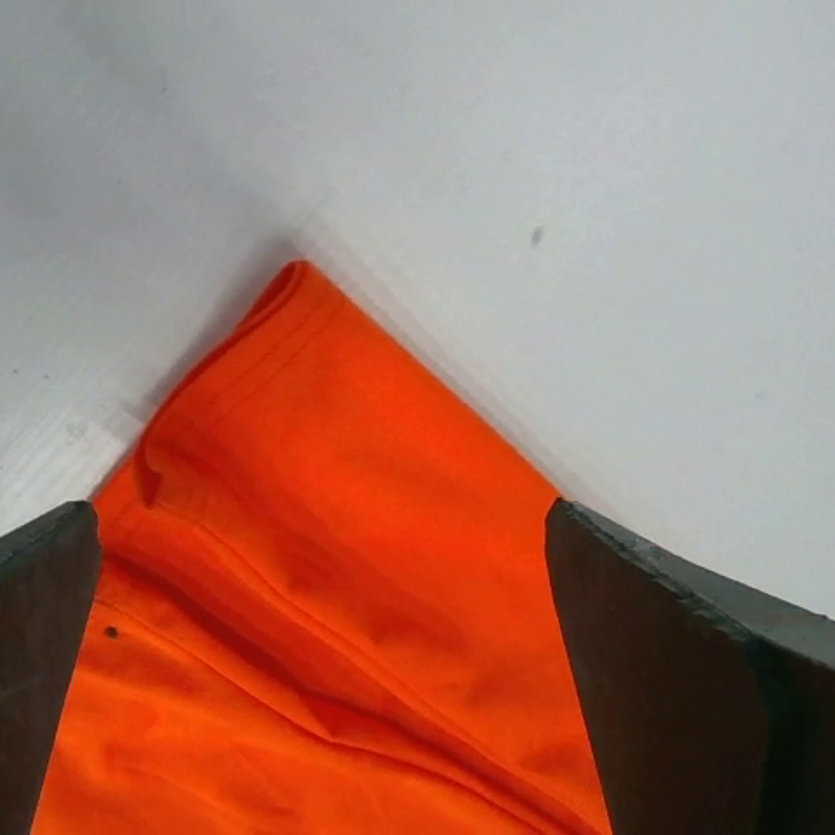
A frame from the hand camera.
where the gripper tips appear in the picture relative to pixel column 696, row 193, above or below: below
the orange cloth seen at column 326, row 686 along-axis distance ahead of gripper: 3.2 centimetres
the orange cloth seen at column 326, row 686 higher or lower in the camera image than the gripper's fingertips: lower
